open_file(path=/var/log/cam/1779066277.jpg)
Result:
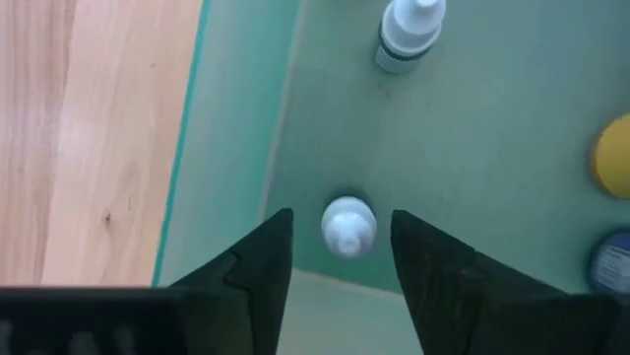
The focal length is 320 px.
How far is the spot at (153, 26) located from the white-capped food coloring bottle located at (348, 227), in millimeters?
Straight line: 118 mm.
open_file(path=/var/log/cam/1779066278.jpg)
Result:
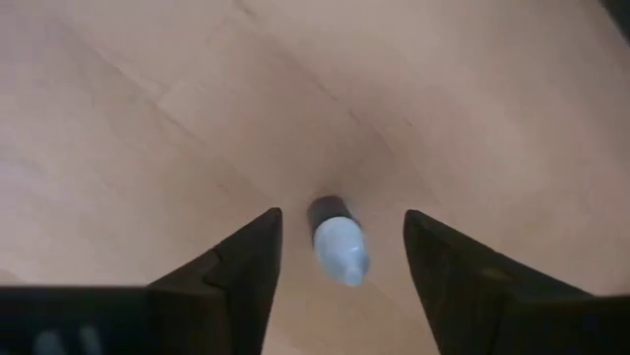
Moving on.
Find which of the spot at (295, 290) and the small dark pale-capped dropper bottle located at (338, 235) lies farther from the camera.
The spot at (295, 290) is the farther one.
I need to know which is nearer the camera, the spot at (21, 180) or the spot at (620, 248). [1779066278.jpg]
The spot at (21, 180), by the look of it.
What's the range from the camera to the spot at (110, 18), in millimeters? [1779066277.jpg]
Approximately 139 mm.
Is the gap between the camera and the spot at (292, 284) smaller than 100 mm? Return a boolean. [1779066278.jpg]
false
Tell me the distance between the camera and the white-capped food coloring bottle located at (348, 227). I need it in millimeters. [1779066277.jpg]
About 111 mm.
